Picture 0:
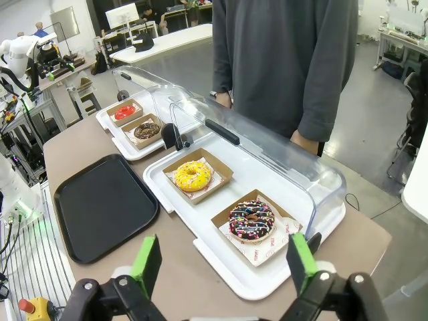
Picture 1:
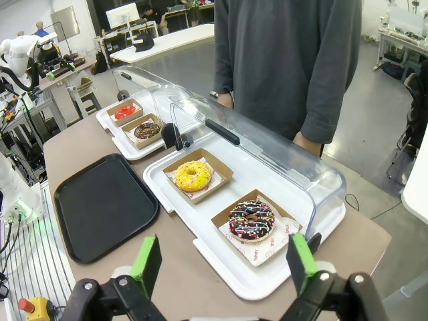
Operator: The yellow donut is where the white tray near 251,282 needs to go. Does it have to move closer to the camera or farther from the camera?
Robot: Farther
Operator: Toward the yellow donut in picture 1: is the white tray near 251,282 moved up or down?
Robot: Up
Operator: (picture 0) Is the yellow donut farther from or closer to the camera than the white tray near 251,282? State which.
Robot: Farther
